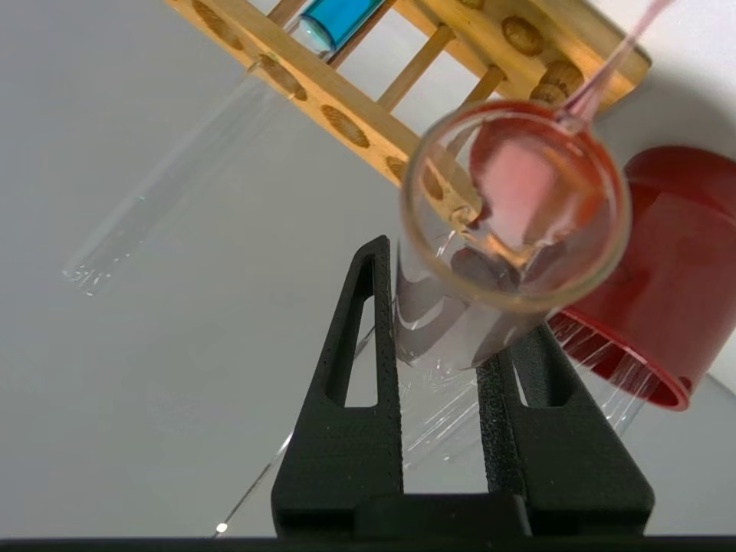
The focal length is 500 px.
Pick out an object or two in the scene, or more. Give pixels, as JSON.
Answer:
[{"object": "clear tube", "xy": [439, 326]}]

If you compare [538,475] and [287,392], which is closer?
[538,475]

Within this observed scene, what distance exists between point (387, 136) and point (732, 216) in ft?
0.446

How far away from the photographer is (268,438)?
1.271 feet

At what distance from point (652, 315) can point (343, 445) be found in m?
0.148

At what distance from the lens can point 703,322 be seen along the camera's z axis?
180 millimetres

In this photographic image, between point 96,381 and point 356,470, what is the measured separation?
37.0 cm

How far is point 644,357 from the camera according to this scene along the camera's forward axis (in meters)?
0.174

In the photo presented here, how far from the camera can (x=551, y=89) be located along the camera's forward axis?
187 mm

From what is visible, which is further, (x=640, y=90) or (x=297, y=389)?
(x=297, y=389)

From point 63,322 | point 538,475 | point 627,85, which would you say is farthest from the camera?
point 63,322

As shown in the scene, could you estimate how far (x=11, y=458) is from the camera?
0.371 metres

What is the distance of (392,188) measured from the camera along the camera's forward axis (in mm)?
397

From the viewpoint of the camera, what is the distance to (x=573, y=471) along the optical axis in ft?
0.229

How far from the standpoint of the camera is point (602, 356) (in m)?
0.241

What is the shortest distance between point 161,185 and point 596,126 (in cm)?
30.9

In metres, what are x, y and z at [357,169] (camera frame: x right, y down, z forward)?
(-0.008, -0.085, 0.395)

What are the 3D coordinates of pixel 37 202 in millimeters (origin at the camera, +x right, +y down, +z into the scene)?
(-247, -55, 376)
